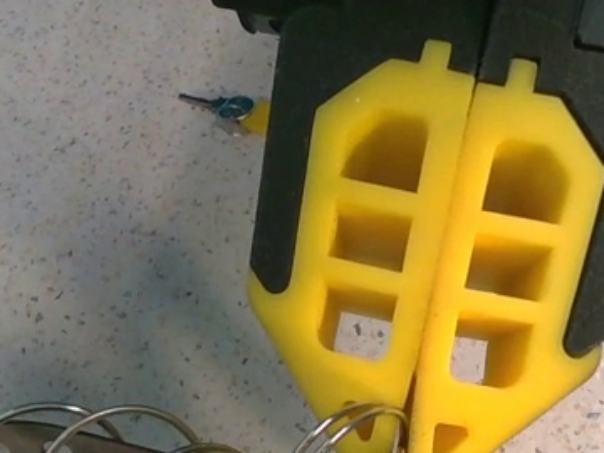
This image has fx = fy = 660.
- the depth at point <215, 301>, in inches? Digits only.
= 10.8
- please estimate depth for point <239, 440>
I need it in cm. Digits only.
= 23.6
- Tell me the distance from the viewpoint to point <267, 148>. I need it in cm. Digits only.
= 9.0
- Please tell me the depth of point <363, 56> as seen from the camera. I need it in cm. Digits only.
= 8.7
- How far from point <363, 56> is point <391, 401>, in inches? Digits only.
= 1.9
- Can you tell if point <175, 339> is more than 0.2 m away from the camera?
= yes
